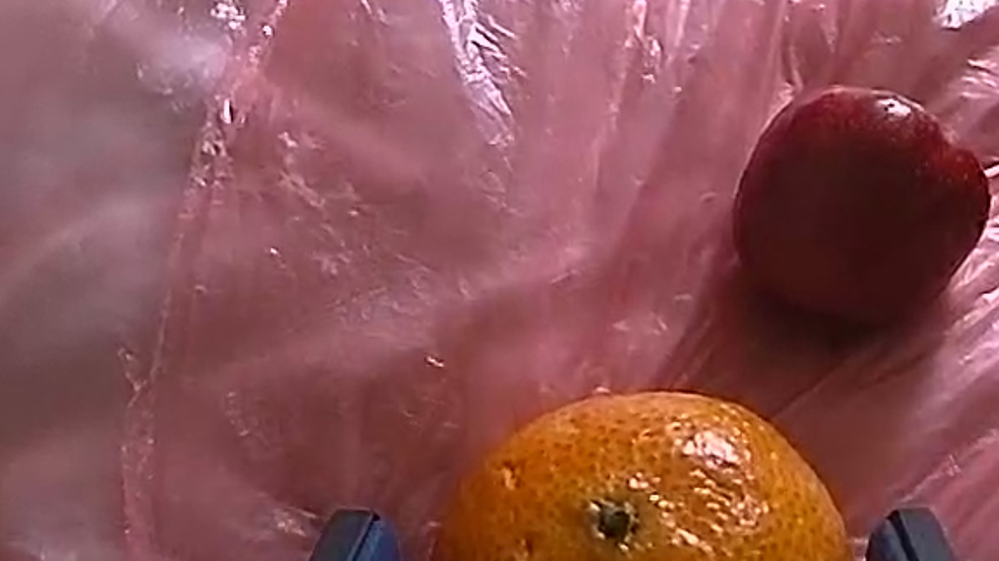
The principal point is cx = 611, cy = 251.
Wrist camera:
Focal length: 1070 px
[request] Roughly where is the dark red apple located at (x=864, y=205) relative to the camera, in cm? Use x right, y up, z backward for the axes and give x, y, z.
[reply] (3.0, 0.7, -13.4)
